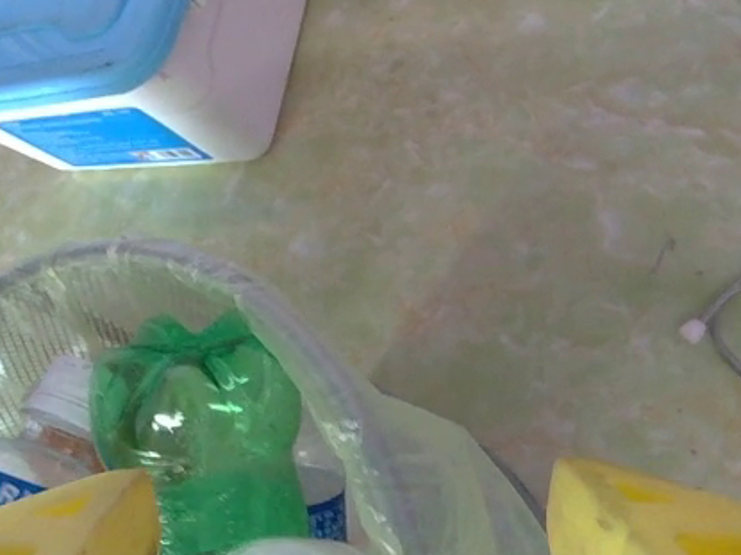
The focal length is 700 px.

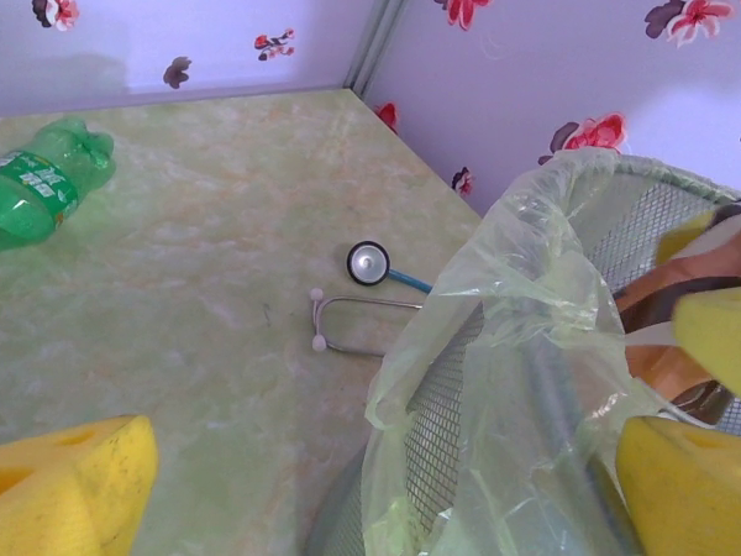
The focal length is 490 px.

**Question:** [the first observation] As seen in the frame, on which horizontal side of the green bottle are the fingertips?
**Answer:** Right.

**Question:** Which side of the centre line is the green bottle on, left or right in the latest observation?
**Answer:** Left.

